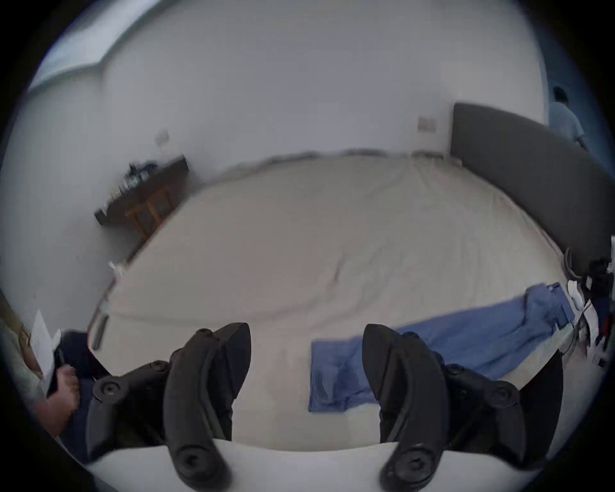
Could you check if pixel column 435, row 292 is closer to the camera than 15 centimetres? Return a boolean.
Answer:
False
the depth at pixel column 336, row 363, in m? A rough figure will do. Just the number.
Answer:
0.27
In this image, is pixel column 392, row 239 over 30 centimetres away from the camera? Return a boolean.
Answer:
True
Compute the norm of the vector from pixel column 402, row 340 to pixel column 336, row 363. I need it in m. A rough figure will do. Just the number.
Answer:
0.25
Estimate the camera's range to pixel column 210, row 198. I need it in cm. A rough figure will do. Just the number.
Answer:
95
